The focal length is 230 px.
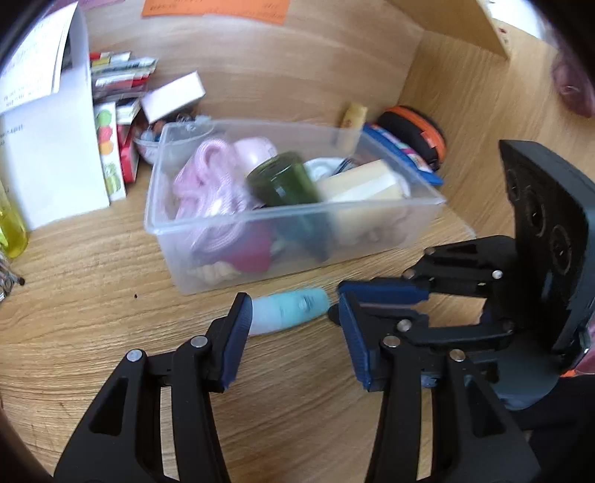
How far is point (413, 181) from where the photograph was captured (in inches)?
8.97

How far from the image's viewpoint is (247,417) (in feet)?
0.338

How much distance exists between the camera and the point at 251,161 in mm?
198

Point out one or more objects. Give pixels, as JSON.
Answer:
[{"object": "table", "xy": [93, 297]}]

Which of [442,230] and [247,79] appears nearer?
[247,79]

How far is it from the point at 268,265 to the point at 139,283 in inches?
4.10

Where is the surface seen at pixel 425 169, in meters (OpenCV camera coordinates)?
(0.228, -0.126, 0.347)

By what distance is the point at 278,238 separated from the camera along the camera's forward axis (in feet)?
0.462

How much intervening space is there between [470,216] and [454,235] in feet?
0.328

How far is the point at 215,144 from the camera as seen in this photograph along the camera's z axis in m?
0.188

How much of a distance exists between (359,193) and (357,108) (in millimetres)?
284

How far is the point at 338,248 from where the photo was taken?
18.5 centimetres

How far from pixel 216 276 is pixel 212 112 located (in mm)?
270

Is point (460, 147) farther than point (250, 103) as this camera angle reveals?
Yes

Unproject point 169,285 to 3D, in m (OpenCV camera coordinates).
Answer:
(-0.097, 0.035, 0.152)

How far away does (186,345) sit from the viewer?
73 millimetres

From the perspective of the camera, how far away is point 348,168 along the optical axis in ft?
0.671

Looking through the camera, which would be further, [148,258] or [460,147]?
[460,147]
